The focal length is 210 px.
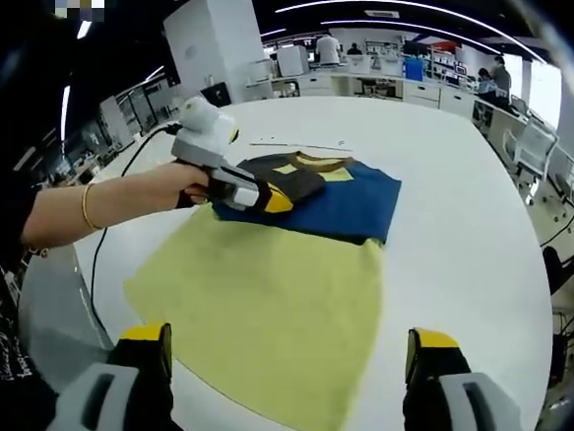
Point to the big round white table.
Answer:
(474, 235)

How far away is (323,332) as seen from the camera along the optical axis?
18.1 cm

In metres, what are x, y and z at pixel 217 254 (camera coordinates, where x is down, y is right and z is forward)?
(0.056, -0.101, 0.283)

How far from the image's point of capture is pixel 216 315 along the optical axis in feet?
0.702

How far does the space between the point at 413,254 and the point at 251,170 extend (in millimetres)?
349

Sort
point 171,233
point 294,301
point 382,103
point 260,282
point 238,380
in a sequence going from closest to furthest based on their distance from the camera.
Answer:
point 238,380, point 294,301, point 260,282, point 171,233, point 382,103

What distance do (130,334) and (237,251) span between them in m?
0.213

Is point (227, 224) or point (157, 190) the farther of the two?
point (227, 224)

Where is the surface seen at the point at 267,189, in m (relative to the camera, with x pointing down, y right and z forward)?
(-0.033, -0.025, 0.267)

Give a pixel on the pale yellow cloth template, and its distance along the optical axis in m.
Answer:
(268, 324), 0.197 m

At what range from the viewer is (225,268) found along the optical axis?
10.32 inches

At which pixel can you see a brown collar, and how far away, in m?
[320, 165], 0.397 m

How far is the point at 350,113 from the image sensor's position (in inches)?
25.46

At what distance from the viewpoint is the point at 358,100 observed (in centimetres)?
79.1

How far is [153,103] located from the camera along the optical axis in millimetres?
4715

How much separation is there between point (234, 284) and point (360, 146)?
15.87 inches

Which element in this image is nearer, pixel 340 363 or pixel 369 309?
pixel 340 363

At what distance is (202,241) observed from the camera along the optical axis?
1.018ft

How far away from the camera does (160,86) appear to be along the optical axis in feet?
14.488

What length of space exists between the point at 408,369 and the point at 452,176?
0.415 m
